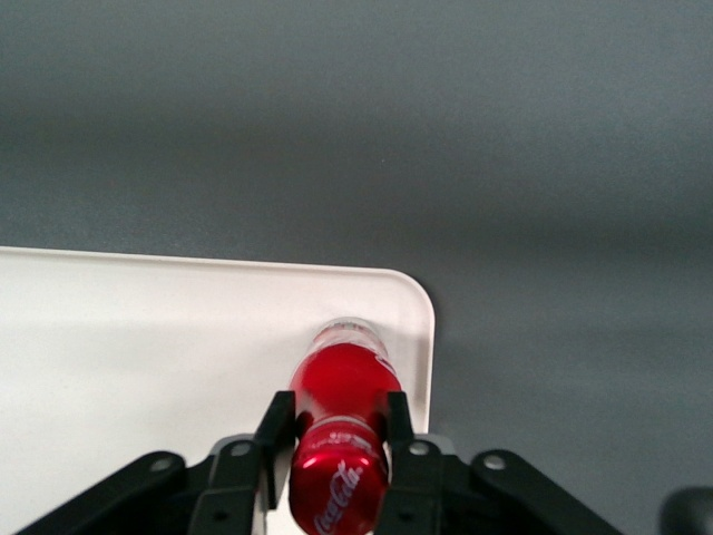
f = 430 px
**please estimate depth for the tray at column 134, row 334**
As far as I can tell, the tray at column 134, row 334 is 0.296 metres from the camera.

**Check which of the coke bottle at column 340, row 430 and the surface at column 259, row 312 is farther from the camera.**
Comparing the surface at column 259, row 312 and the coke bottle at column 340, row 430, the more distant object is the surface at column 259, row 312.

**Report the point-to-point distance between the coke bottle at column 340, row 430 and the tray at column 134, row 334.**
The segment joining the coke bottle at column 340, row 430 and the tray at column 134, row 334 has a length of 0.236 metres.

**Would you say the surface at column 365, row 513 or the surface at column 467, row 280 is farther from the camera?**
Of the pair the surface at column 365, row 513 and the surface at column 467, row 280, the one farther out is the surface at column 467, row 280.

**What's the depth to the surface at column 526, row 358?**
Seen from the camera, the surface at column 526, row 358 lies at a depth of 0.295 metres.

**I want to know how far the surface at column 328, row 104 is from the camera.**
The z-distance from the camera to the surface at column 328, row 104 is 0.302 metres.

**Could you estimate how far the surface at column 23, row 326 is from the camera?**
The surface at column 23, row 326 lies at roughly 0.297 metres from the camera.

**I want to know how far the surface at column 514, row 339 is from the camera.**
The range from the camera to the surface at column 514, row 339 is 0.295 metres.

